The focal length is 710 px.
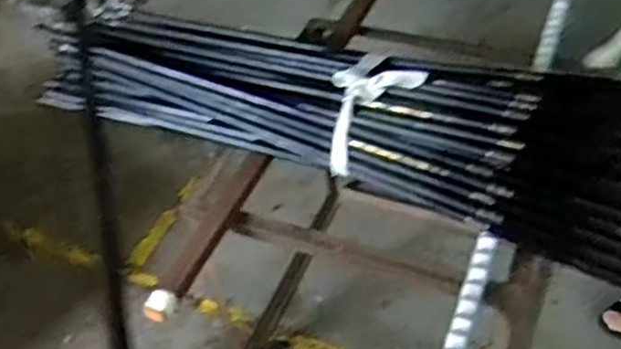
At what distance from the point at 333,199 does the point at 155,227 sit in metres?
0.420

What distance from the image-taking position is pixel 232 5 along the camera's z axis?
262.9 centimetres

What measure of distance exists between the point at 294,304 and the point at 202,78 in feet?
2.085

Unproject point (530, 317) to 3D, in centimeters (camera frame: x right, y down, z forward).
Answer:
(43.4, 28.2, 140.1)

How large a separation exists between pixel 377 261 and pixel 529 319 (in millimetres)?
529

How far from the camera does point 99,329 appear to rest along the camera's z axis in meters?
1.481

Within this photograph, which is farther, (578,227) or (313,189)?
(313,189)

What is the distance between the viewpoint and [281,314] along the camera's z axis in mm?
1564

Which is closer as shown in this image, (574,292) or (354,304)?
(574,292)

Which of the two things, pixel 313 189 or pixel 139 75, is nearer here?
pixel 139 75

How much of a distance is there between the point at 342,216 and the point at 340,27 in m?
0.513

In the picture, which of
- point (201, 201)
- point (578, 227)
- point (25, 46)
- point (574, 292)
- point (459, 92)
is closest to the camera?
point (578, 227)

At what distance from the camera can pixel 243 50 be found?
1165mm

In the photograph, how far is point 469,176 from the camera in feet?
3.176

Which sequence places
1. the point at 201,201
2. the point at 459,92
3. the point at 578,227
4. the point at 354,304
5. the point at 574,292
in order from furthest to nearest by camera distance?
the point at 354,304, the point at 574,292, the point at 201,201, the point at 459,92, the point at 578,227

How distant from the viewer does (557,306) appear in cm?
140.8

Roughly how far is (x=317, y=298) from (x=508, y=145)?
735 millimetres

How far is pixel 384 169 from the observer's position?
39.88 inches

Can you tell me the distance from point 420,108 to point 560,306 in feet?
2.075

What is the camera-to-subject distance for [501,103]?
38.38 inches

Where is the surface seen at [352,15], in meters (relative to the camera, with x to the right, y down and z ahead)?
(0.080, -0.298, 1.349)

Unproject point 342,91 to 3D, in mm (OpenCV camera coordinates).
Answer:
(47, -119, 1035)

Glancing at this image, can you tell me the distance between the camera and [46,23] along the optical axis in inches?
91.17
